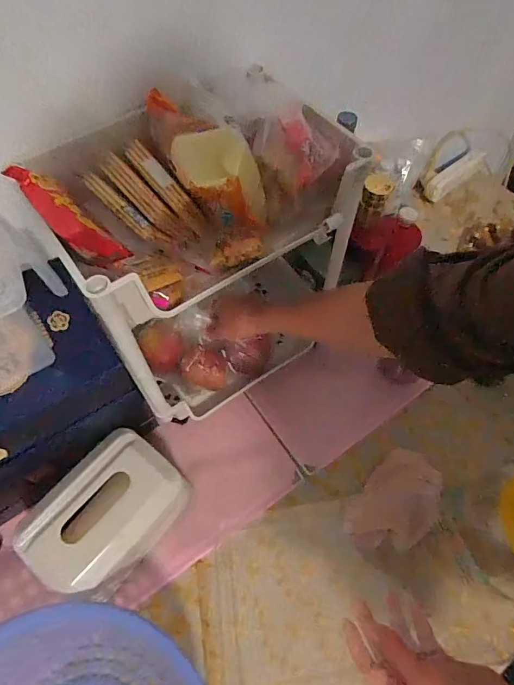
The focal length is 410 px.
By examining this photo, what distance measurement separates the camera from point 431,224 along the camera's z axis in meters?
0.852

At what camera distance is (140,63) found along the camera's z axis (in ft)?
1.216

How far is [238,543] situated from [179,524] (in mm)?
83

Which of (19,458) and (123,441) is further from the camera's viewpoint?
(123,441)

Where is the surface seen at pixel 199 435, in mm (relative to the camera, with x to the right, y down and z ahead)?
(-83, 135, 602)

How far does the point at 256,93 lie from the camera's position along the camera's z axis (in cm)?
40.3

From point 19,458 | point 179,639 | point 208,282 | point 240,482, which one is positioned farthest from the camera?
point 240,482

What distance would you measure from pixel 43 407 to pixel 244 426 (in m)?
0.278

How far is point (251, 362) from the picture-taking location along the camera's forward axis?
0.575 m

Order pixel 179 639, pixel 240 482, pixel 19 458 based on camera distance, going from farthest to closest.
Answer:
pixel 240 482, pixel 179 639, pixel 19 458

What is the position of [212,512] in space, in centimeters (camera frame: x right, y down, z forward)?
(-6.0, 23.1, 56.1)

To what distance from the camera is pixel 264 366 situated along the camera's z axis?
0.584 meters

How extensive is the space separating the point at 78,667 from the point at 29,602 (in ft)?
0.315

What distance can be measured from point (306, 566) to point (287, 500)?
8.3cm

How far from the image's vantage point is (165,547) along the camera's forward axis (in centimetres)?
54.3

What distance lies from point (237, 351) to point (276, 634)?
34.9cm

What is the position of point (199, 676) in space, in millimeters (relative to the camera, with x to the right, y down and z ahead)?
(-64, 373, 463)

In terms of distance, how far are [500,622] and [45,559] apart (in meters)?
0.537

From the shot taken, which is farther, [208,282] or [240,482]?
[240,482]

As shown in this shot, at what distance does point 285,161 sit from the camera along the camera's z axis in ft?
1.258

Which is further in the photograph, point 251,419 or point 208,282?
point 251,419

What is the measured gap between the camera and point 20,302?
0.322 meters

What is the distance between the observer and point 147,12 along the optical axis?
335 millimetres
